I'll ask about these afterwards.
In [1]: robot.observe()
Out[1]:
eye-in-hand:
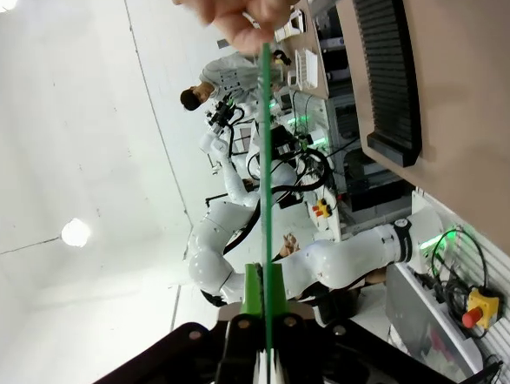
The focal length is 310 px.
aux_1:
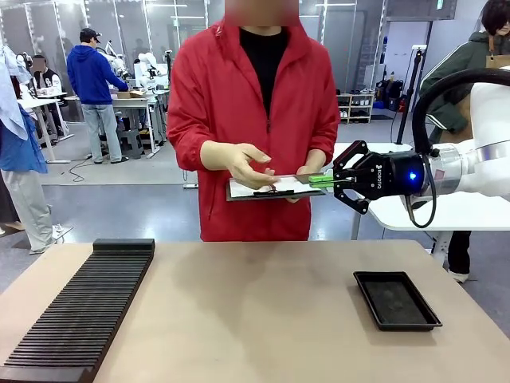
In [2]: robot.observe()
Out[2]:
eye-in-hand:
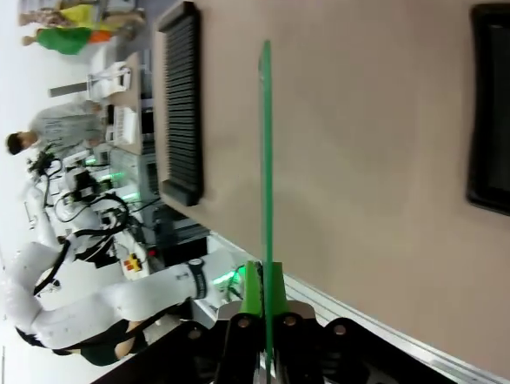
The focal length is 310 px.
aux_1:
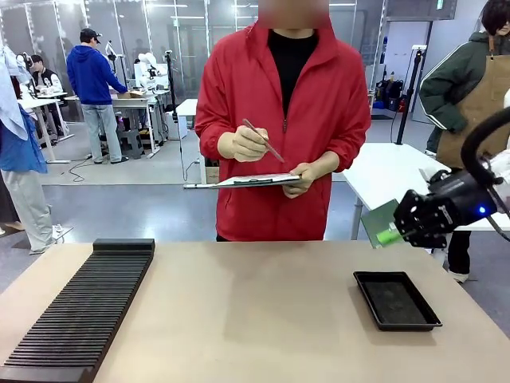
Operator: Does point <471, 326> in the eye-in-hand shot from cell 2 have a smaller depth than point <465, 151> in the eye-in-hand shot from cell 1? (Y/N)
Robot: Y
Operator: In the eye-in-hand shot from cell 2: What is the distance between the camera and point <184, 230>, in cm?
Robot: 219
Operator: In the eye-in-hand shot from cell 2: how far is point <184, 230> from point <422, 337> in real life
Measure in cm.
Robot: 200
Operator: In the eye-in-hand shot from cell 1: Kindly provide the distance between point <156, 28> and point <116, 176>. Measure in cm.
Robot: 247
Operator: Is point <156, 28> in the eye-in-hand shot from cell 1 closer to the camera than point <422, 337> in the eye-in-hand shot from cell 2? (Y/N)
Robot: N
